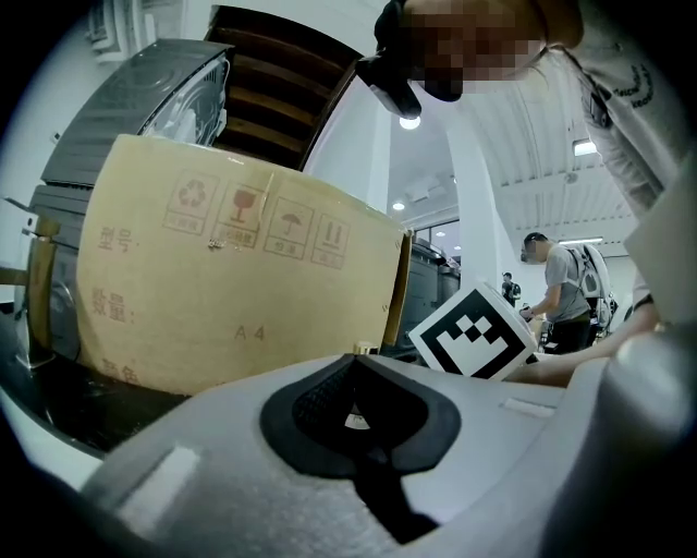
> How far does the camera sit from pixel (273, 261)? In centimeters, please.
around 18.3 centimeters
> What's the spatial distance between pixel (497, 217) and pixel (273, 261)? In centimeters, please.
around 142.9 centimeters
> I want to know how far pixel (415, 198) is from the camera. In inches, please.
around 226.8 inches
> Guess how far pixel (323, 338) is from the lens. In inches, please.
around 9.1 inches
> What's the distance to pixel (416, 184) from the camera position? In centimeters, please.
around 542.1 centimeters
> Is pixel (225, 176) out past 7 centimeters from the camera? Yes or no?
yes
